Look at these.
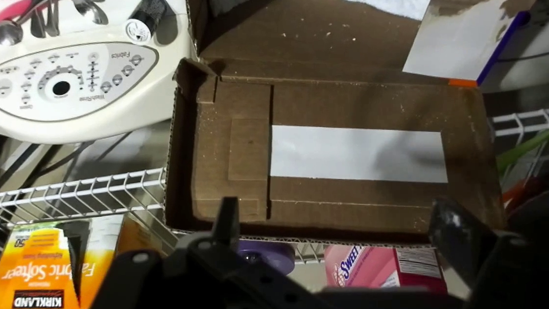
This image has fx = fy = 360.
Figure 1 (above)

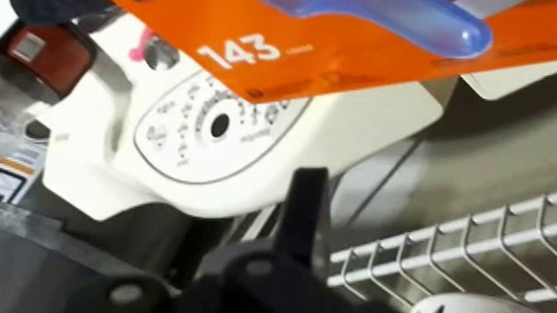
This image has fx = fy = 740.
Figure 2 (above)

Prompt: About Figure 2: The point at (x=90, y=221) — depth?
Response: 125.2 cm

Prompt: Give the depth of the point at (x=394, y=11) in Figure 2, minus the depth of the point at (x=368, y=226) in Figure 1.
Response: -8.4 cm

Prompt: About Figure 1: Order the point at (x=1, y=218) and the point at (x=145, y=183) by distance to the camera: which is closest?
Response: the point at (x=145, y=183)

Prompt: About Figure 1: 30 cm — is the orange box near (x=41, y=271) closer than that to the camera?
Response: no

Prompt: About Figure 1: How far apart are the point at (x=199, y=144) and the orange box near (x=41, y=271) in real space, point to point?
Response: 29.0 cm

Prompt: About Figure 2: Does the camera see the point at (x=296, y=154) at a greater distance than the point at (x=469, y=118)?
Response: no

